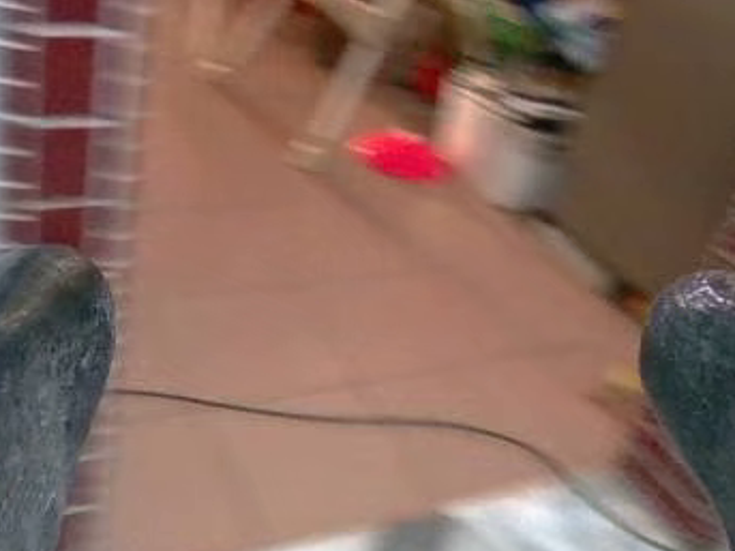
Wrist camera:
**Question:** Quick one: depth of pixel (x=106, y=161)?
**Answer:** roughly 47.0 centimetres

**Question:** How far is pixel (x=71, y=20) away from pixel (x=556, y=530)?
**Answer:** roughly 101.5 centimetres

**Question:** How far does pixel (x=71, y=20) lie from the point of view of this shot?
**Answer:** roughly 42.3 centimetres

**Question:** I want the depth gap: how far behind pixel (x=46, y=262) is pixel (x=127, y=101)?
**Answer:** roughly 36.7 centimetres

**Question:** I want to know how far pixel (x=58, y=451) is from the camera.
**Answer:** roughly 8.5 centimetres

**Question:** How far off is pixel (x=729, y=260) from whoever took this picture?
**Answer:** roughly 116.3 centimetres

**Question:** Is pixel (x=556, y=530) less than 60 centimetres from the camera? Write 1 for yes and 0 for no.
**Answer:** 0

